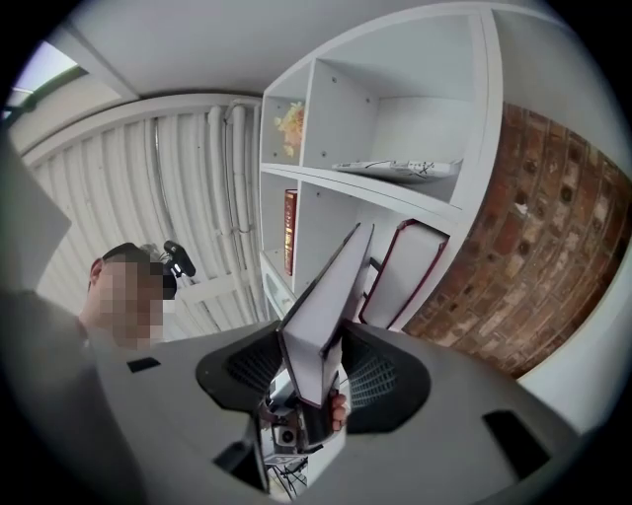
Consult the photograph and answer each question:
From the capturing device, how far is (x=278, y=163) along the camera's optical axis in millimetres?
538

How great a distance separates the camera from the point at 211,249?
148.5 cm

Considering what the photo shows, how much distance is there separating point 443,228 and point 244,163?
48.43 inches

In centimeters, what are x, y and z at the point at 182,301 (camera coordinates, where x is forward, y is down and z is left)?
(154.1, 67.7, 179.8)

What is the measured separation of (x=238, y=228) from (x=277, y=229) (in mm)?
778

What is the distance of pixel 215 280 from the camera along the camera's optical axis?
64.91 inches

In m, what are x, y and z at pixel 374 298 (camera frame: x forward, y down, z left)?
(0.202, 0.069, -0.084)

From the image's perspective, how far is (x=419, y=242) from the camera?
13.8 centimetres

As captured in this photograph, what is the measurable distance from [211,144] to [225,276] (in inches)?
59.01

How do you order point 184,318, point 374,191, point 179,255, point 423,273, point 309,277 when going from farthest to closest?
point 184,318 → point 309,277 → point 179,255 → point 374,191 → point 423,273

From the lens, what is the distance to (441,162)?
25.1 cm

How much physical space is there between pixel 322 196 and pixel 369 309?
297 mm

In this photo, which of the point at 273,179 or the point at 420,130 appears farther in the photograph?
the point at 273,179

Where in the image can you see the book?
[325, 306]

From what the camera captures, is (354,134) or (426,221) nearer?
(426,221)

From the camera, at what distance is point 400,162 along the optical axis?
15.6cm

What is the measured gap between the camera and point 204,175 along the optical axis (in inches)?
42.84

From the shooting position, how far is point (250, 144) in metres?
0.96
